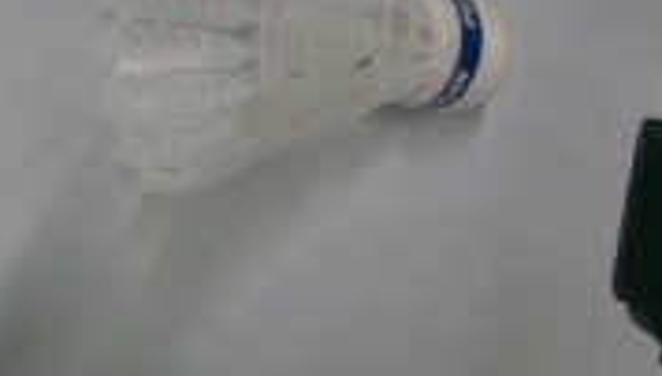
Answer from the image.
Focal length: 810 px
Give me the depth of pixel column 381, row 262. Give it in millimeters.
Answer:
168
distance the shuttlecock at column 288, row 13 and pixel column 366, row 199
Give it in millimeters.
Answer:
61
How much distance separates the camera from pixel column 511, row 80? Give it in millimeters.
Answer:
198
Pick the farther one: pixel column 366, row 236 or the shuttlecock at column 288, row 13.
Answer:
pixel column 366, row 236
